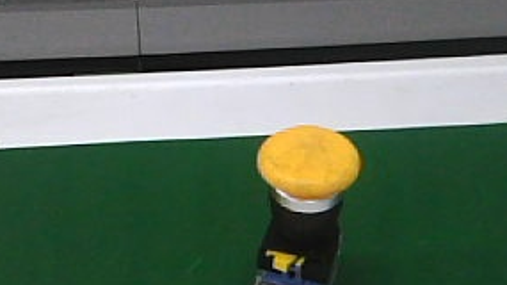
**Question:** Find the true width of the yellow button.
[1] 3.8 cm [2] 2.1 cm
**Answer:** 1

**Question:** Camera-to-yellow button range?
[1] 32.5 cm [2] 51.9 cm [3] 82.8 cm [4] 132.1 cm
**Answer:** 1

